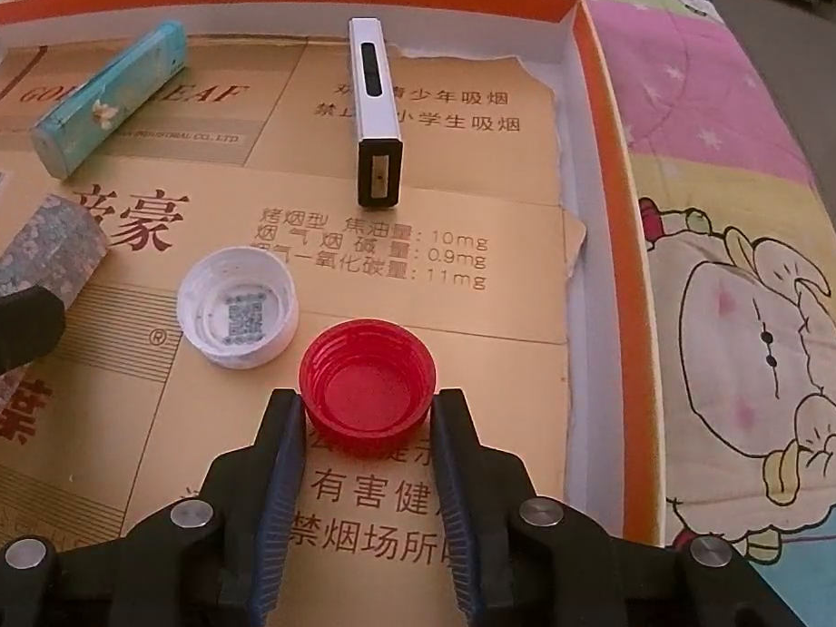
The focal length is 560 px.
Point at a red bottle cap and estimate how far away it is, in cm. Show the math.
Pixel: (368, 377)
Endpoints: (341, 449), (388, 321)
Apparent size = √((388 − 341)² + (449 − 321)²) = 136 px
Physical size ≈ 3.2 cm
Distance = focal length × physical size ÷ apparent size = 560 × 3.2 ÷ 136 = 13.2 cm
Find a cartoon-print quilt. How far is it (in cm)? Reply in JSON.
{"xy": [772, 330], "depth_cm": 14.1}
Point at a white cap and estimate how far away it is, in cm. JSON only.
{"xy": [239, 308], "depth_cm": 14.0}
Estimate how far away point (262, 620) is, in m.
0.068
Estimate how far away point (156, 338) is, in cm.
14.3
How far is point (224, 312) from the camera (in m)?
0.140
